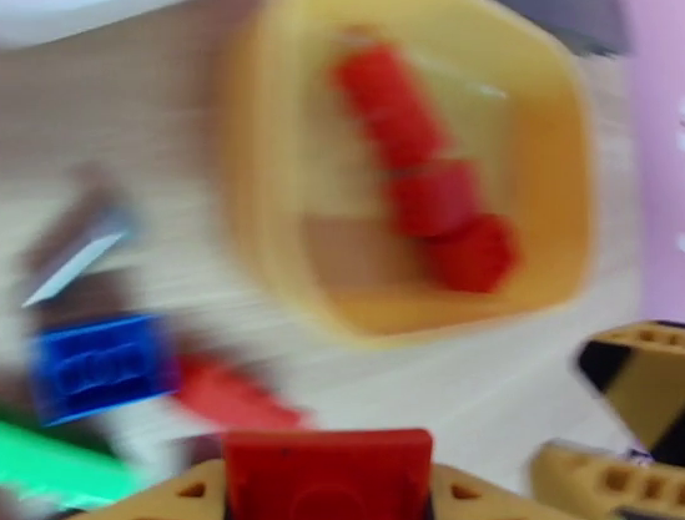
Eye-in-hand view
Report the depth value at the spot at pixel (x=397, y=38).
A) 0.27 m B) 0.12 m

A

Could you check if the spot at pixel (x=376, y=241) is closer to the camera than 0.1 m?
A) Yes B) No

B

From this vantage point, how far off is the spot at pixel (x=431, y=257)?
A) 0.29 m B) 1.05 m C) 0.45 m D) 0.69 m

A

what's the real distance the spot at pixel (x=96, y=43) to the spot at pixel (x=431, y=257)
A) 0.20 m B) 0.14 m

A

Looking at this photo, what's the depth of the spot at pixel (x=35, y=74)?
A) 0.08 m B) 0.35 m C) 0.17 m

C

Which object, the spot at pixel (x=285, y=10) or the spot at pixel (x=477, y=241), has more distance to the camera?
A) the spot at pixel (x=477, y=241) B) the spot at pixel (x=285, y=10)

A

